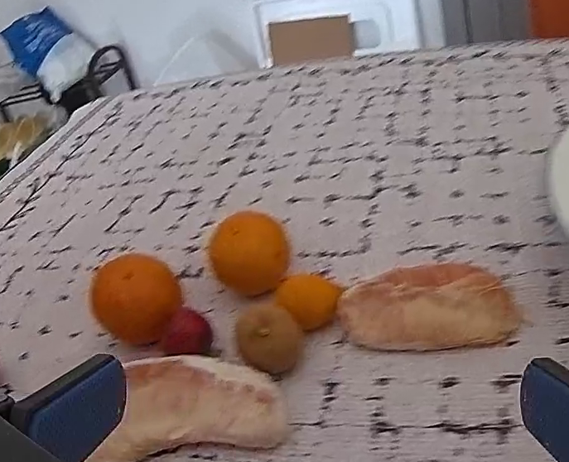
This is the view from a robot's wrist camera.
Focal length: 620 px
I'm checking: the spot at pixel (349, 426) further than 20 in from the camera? no
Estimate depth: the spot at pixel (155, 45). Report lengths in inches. 74.4 in
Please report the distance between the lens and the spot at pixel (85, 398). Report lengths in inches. 4.5 in
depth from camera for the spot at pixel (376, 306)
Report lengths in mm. 240 mm
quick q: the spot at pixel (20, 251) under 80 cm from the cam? yes
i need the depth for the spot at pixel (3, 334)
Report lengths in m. 0.298 m
